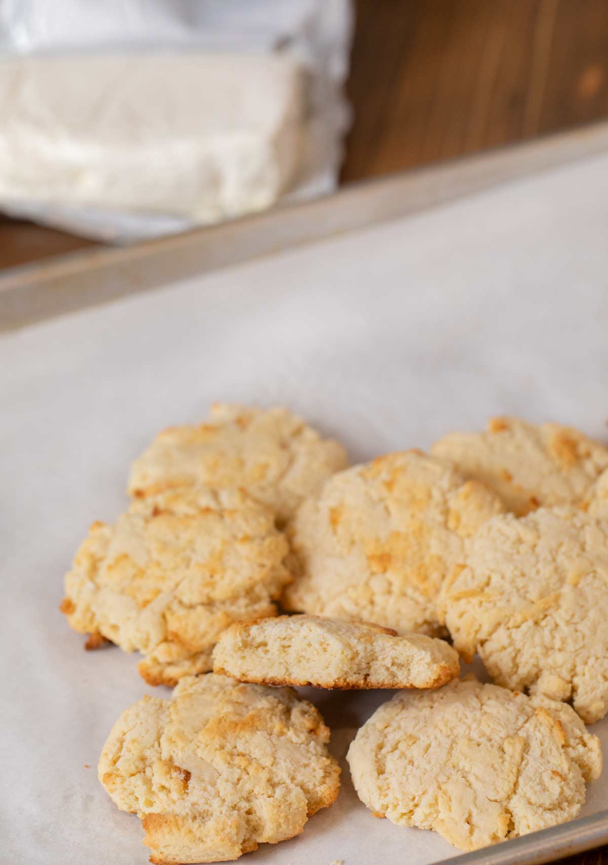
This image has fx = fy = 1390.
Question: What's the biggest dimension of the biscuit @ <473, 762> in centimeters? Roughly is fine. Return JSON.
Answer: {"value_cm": 7}

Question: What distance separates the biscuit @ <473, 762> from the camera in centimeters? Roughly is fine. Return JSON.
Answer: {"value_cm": 39}

